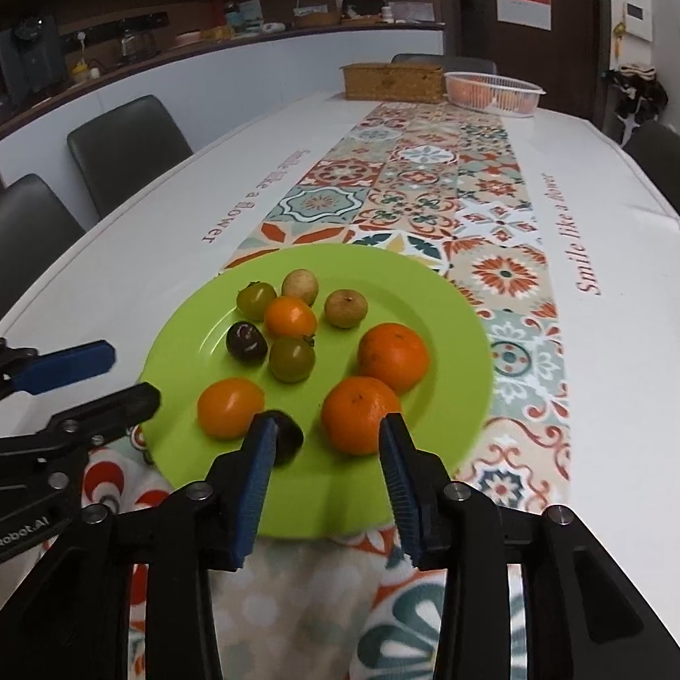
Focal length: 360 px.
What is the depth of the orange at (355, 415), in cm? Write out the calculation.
Physical size ≈ 3.9 cm
Edges: (336, 449), (377, 379)
Apparent size = √((377 − 336)² + (449 − 379)²) = 81 px
Distance = focal length × physical size ÷ apparent size = 360 × 3.9 ÷ 81 = 17.3 cm
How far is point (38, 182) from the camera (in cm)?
58.8
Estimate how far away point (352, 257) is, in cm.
27.5
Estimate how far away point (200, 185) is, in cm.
48.5
